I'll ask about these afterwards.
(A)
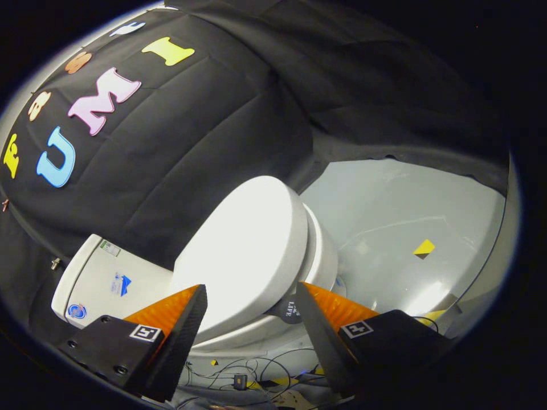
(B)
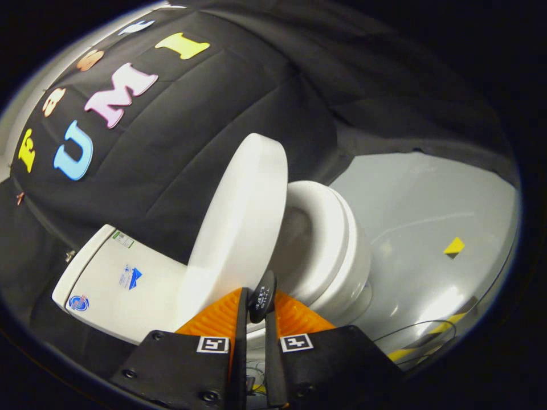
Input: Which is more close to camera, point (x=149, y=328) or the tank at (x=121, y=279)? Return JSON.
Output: {"result": "point (x=149, y=328)"}
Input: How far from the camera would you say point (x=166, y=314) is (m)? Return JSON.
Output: {"result_m": 0.271}
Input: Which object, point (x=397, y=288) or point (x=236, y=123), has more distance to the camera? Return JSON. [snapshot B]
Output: {"result": "point (x=236, y=123)"}
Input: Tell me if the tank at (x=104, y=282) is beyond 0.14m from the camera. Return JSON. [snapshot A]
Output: {"result": true}
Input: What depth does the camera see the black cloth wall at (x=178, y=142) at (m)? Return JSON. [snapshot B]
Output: {"result_m": 0.654}
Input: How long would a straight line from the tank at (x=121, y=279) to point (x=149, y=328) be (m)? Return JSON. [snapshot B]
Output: {"result_m": 0.140}
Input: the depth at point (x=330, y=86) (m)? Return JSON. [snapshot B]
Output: {"result_m": 0.632}
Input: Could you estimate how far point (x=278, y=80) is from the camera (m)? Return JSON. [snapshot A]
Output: {"result_m": 0.699}
